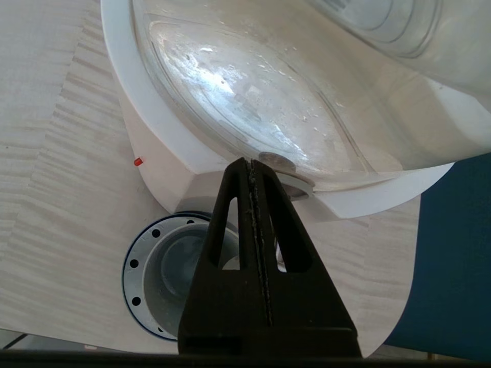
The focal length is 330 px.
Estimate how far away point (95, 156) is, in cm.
36.8
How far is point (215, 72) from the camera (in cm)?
13.7
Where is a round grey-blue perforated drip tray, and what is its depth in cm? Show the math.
Position in the image: (165, 249)
Endpoints: (142, 326), (175, 214)
Size in the image = sqrt((175 - 142)**2 + (326 - 214)**2) = 117 px
True size ~ 10.7 cm
Distance = focal length * true size / size in the image = 330 * 10.7 / 117 = 30.2 cm
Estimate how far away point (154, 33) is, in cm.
14.3
